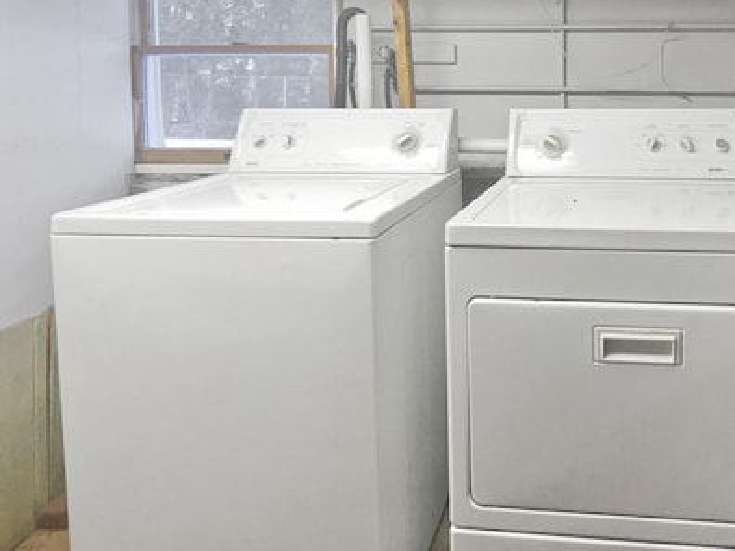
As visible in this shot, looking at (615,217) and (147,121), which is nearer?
(615,217)

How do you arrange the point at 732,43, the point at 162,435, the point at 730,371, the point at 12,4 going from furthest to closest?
the point at 732,43
the point at 12,4
the point at 162,435
the point at 730,371

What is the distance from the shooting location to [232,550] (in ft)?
6.48

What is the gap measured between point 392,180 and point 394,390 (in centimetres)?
78

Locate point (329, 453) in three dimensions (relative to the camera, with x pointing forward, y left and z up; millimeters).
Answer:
(1893, 76, -354)

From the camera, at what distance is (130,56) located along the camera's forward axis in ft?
11.4

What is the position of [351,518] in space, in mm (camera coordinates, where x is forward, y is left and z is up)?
(1910, 32, -486)

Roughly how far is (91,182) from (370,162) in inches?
40.6

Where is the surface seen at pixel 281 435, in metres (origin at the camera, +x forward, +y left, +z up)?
(1.90, 0.17, -0.32)

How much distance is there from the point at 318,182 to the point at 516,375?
105 cm

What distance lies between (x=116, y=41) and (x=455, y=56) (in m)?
1.23

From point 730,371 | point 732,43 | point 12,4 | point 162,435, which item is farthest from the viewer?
point 732,43

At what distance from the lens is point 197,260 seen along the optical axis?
188 centimetres

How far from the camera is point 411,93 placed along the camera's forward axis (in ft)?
10.4

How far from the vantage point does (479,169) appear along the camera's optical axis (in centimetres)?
329

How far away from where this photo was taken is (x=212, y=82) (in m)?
3.52

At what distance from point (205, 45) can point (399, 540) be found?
6.97 feet

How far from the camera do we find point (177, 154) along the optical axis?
3530 millimetres

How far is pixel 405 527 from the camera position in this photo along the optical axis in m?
2.12

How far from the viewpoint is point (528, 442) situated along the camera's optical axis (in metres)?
1.77

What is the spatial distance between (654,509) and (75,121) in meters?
2.16

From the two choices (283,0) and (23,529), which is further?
(283,0)

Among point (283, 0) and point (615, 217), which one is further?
point (283, 0)
